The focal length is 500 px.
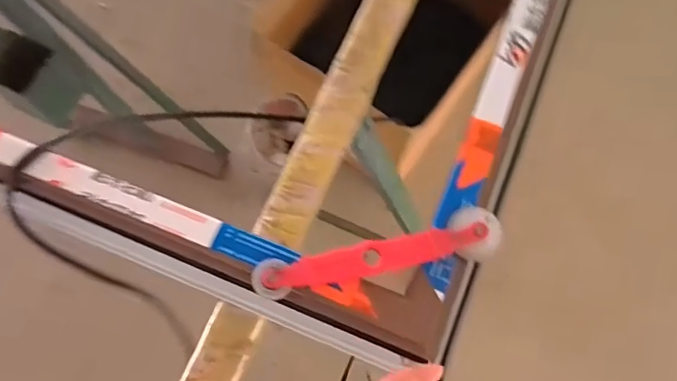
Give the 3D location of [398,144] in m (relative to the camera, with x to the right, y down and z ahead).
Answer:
(0.118, -0.090, 0.983)

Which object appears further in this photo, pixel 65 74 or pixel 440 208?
pixel 65 74

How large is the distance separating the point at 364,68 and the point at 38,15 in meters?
0.656

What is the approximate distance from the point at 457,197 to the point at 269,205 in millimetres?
195

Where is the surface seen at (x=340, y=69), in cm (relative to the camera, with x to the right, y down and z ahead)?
(0.2, -13.3, 55.3)

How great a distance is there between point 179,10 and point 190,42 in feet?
0.316

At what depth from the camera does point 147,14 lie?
1.433 meters

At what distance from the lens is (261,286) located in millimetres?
403

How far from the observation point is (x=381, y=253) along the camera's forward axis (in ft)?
1.328

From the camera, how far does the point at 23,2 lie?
2.738ft

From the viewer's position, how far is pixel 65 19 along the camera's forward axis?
909 millimetres

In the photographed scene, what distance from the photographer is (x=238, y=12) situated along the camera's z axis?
162.1 centimetres

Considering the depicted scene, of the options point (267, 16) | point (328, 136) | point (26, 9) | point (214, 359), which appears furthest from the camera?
point (267, 16)

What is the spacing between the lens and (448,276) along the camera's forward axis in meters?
0.409

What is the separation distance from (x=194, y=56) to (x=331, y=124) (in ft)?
3.945

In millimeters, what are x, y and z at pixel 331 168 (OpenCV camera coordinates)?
(-8, -23, 524)

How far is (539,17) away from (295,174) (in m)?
0.276

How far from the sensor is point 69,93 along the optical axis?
101.8cm

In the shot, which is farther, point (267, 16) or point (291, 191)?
point (267, 16)

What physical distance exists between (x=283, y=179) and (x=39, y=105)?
0.722 metres

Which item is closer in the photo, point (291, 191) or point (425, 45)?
point (291, 191)

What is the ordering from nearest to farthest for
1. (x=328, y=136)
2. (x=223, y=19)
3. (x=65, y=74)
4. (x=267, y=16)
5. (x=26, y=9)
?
1. (x=328, y=136)
2. (x=26, y=9)
3. (x=65, y=74)
4. (x=267, y=16)
5. (x=223, y=19)

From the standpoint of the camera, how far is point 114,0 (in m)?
1.343
